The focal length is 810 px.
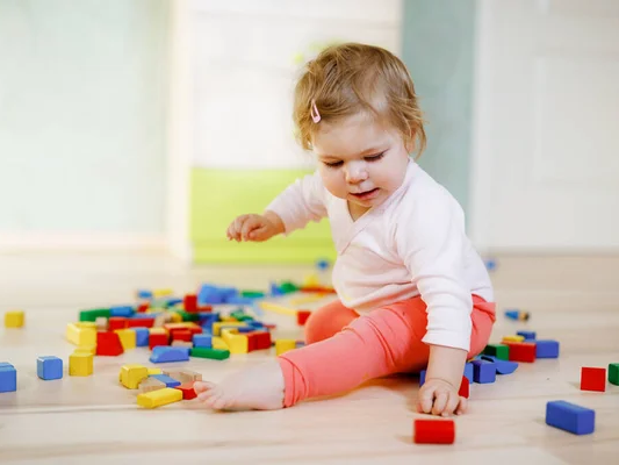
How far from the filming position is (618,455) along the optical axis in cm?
87

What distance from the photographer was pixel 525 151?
3.16 m

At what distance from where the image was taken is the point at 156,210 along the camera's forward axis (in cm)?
313

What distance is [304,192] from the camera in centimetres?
141

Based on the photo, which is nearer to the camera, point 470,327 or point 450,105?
point 470,327

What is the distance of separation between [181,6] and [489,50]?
1194 mm

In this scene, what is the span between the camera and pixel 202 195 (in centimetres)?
257

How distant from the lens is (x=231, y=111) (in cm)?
258

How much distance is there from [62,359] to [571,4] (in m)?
2.59

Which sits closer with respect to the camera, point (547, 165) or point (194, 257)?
point (194, 257)

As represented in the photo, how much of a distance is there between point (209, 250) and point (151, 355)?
1.32 meters

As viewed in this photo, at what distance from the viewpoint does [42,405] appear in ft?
3.37

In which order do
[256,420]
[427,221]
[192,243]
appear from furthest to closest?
[192,243], [427,221], [256,420]

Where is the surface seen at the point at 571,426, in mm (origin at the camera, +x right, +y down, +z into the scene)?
(305, 225, 941)

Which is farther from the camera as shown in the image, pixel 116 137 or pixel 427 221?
pixel 116 137

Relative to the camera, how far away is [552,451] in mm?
878

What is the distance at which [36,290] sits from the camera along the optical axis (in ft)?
6.71

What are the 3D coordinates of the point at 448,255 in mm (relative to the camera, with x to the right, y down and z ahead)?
(193, 31, 1120)

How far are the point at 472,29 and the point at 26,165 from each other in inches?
69.2

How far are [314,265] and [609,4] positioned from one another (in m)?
1.58

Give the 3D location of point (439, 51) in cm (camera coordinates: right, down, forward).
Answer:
(52, -72, 323)

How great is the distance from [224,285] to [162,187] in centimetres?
106

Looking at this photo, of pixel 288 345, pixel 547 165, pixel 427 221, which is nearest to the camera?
pixel 427 221
